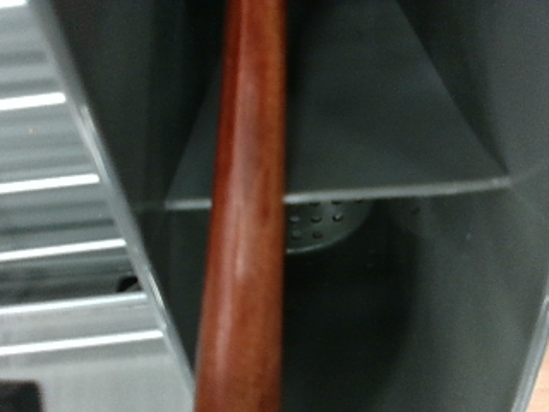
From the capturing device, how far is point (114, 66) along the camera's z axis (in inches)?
2.39

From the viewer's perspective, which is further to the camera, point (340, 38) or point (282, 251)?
point (340, 38)

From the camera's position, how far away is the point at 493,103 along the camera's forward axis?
0.073m

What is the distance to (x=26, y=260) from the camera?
219 millimetres

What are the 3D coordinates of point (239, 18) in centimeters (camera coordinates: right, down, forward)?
(-0.6, -2.5, 6.9)

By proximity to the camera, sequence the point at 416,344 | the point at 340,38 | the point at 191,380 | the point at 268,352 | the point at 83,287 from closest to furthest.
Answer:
the point at 268,352
the point at 191,380
the point at 340,38
the point at 416,344
the point at 83,287

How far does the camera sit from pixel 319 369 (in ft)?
0.534

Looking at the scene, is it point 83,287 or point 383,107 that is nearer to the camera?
point 383,107

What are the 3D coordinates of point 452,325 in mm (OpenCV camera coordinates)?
(35, 25, 109)

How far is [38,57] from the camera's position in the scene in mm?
171

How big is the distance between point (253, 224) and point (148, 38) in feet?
0.098

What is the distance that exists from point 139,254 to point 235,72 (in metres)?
0.026

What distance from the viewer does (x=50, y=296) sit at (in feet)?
0.732

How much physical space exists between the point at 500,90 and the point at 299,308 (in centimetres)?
12.4

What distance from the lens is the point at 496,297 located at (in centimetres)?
8.4

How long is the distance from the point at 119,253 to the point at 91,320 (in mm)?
30

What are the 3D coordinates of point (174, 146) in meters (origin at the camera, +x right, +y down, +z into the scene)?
(-0.016, -0.009, 0.079)

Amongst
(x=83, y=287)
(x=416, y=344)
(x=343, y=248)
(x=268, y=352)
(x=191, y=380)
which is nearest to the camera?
(x=268, y=352)

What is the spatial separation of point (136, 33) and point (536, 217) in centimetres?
5.6

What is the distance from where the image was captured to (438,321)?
4.70 inches

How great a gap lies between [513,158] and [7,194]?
19.4 cm

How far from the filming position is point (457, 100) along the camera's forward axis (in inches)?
3.32

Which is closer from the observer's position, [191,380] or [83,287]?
[191,380]
